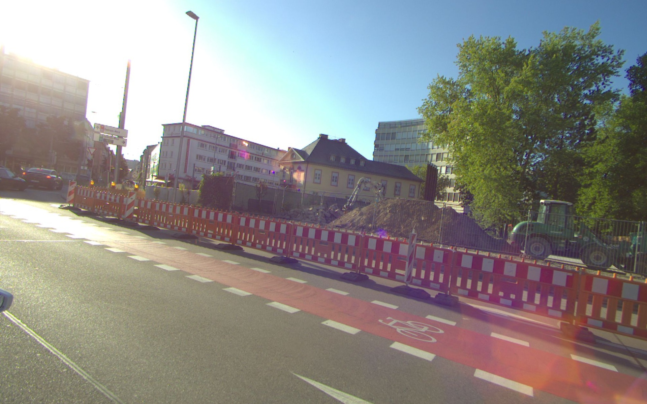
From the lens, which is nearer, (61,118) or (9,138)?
(9,138)

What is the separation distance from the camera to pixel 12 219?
1035 centimetres

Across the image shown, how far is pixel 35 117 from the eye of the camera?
2385 inches

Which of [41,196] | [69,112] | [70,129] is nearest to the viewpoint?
[41,196]

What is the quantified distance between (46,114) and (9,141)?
9578mm

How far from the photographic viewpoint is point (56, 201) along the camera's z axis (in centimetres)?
1921

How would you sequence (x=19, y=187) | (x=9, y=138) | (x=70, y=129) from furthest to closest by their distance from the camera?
(x=70, y=129) > (x=9, y=138) > (x=19, y=187)

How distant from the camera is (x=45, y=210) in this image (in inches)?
544

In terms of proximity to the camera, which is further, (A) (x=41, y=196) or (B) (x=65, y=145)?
(B) (x=65, y=145)

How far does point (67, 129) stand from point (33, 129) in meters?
9.89

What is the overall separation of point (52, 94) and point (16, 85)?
5128 millimetres

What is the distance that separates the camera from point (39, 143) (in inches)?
2261

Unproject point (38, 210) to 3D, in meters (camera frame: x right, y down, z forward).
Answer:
(-11.80, -0.03, 13.68)

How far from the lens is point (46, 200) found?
18929mm

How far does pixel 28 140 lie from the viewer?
5573cm

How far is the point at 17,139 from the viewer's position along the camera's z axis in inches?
2167

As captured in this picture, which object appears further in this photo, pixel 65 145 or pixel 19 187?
pixel 65 145

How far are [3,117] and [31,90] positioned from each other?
1459cm

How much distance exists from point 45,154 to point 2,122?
273 inches

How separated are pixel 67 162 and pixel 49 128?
20.8 feet

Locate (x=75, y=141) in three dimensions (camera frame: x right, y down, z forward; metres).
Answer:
(-44.45, -11.92, 59.25)

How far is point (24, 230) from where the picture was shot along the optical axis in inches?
340

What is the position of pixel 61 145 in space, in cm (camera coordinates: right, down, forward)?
(-4566, -1089, 5771)
